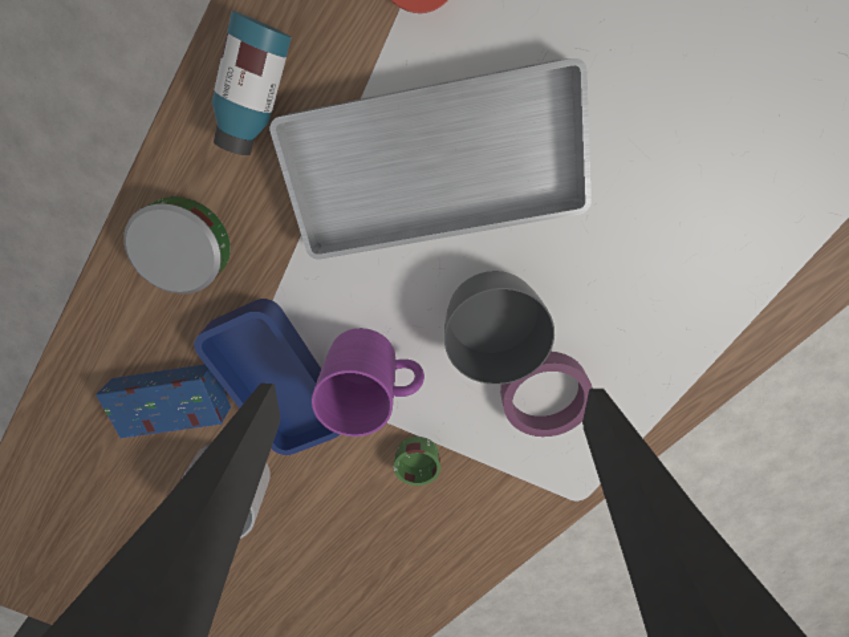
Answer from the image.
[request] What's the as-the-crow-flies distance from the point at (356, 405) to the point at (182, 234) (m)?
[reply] Approximately 0.23 metres
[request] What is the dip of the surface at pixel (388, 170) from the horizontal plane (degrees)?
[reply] Approximately 0 degrees
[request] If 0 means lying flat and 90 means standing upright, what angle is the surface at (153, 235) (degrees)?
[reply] Approximately 0 degrees
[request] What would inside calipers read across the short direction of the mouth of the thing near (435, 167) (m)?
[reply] Approximately 0.11 metres
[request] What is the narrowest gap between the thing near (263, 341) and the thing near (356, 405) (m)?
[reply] Approximately 0.01 metres
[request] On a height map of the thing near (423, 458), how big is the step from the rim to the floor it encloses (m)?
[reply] Approximately 0.02 metres
